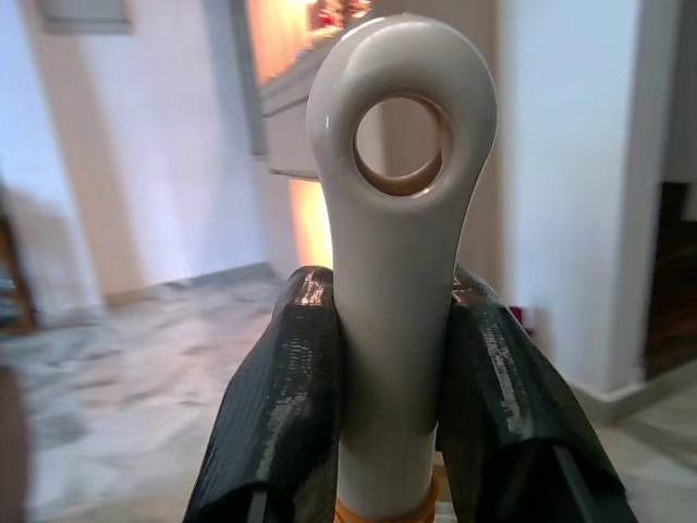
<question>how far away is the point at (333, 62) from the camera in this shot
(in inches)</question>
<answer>2.6</answer>
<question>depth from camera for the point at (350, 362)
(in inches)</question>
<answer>2.9</answer>
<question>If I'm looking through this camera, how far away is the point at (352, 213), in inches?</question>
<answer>2.7</answer>
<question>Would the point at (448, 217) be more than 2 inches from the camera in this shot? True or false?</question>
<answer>True</answer>
